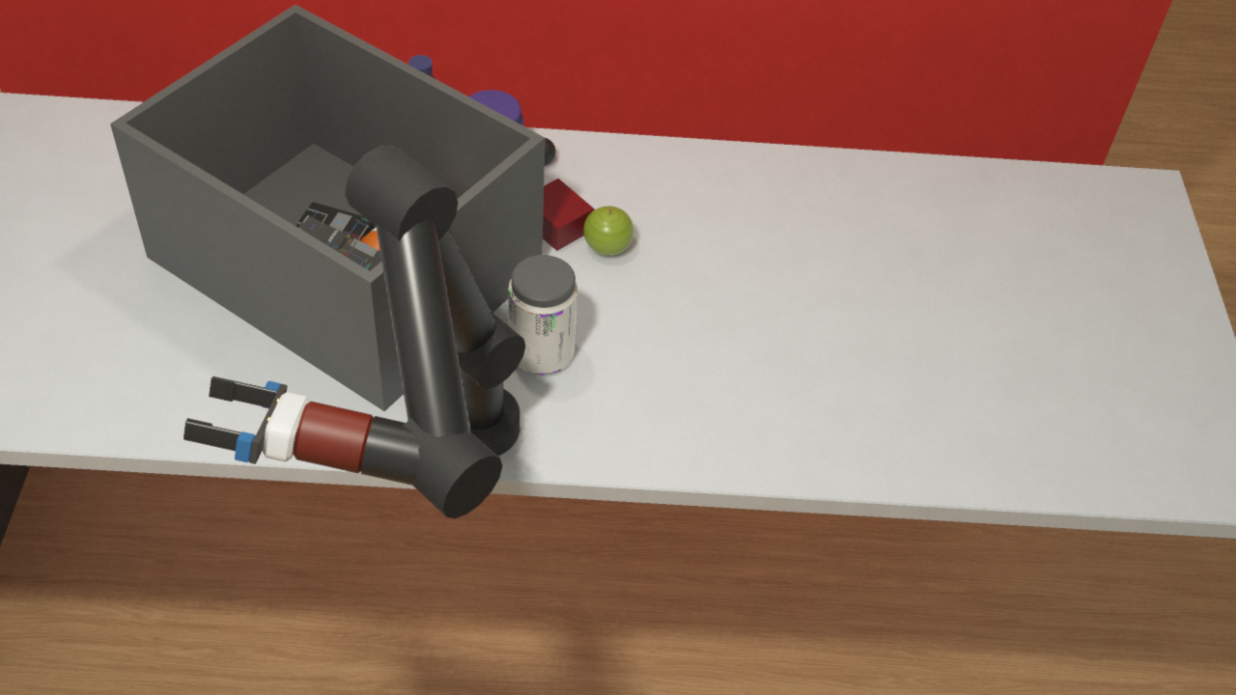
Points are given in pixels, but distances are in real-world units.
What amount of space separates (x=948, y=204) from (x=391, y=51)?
2.958 ft

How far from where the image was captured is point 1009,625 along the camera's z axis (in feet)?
7.869

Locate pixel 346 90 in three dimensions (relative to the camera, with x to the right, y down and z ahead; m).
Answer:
(-0.350, -0.331, 1.826)

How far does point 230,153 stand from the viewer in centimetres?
181.7

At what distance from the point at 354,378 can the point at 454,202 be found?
17.14 inches

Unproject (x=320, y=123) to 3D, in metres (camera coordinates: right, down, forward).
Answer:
(-0.401, -0.302, 1.911)

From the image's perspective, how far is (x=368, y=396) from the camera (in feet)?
5.449

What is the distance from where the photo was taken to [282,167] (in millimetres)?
1918

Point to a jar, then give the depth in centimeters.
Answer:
(544,312), 162.1 centimeters

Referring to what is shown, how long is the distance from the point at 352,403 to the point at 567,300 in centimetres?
28.2

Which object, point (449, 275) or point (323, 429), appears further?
point (449, 275)

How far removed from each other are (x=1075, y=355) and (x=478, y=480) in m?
0.882

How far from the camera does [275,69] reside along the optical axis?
1.811m

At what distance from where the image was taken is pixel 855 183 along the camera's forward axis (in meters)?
1.967

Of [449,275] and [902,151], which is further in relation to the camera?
[902,151]

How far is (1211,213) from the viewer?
3.105m

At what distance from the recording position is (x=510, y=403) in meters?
1.635

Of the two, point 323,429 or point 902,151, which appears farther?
point 902,151
